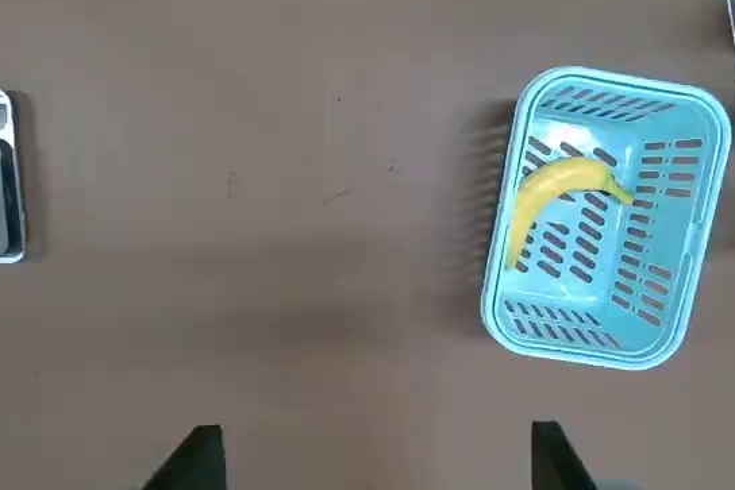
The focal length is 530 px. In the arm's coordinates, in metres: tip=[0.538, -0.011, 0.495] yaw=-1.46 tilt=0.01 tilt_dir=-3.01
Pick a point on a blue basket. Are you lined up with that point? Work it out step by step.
Blue basket: at (601, 343)
Going straight down, the gripper lands at: (405, 239)
Error right in the image ≈ 0.206 m
Error up in the image ≈ -0.099 m
Image right, in the arm's axes = (cos(yaw), sin(yaw)) = (cos(-1.46), sin(-1.46)) = (0.111, -0.994)
Image up, in the arm's axes = (-sin(yaw), cos(yaw)) = (0.994, 0.111)
Move = error right × image right + error up × image up = 0.206 × (0.111, -0.994) + (-0.099) × (0.994, 0.111) = (-0.076, -0.216) m
Target = tip + move = (0.538, -0.011) + (-0.076, -0.216) = (0.462, -0.227) m
Length of the move = √((-0.076)² + (-0.216)²) = 0.229 m
Lined up (within 0.02 m)? 0.229 ≥ 0.02, so no
